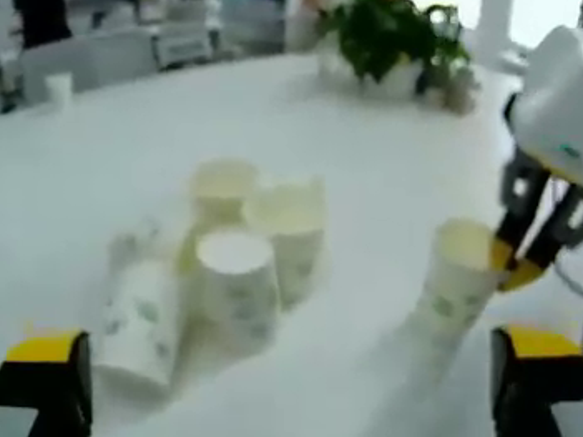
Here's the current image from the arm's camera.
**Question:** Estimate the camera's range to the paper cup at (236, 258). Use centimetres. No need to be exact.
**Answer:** 24 cm.

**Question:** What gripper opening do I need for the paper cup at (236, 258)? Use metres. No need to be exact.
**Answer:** Close to 0.06 m.

